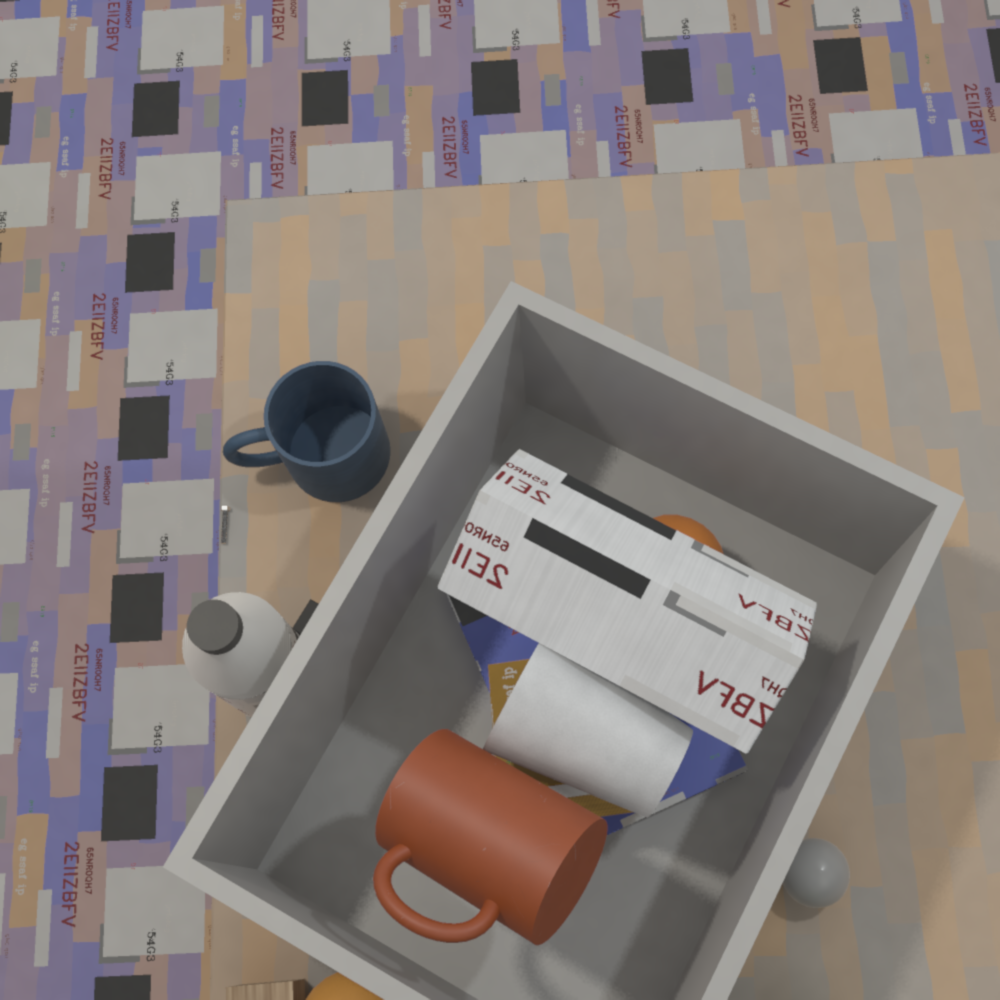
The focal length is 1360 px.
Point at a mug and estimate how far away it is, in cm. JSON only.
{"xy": [320, 430], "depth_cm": 99.8}
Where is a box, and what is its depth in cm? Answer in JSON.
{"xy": [630, 599], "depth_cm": 74.4}
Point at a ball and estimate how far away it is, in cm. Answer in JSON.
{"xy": [817, 874], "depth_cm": 85.2}
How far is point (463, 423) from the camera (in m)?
0.852
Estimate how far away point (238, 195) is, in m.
2.105
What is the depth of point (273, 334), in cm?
102.7
